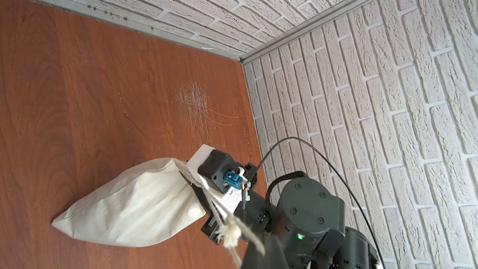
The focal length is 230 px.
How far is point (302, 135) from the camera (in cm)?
84.9
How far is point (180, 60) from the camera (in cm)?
67.2
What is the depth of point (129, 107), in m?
0.517
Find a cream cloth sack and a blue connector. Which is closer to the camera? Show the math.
Cream cloth sack: pixel (138, 209), depth ≈ 32.3 cm
Blue connector: pixel (232, 178), depth ≈ 24.8 cm
Comparison: 24.8 < 32.3
Closer: blue connector
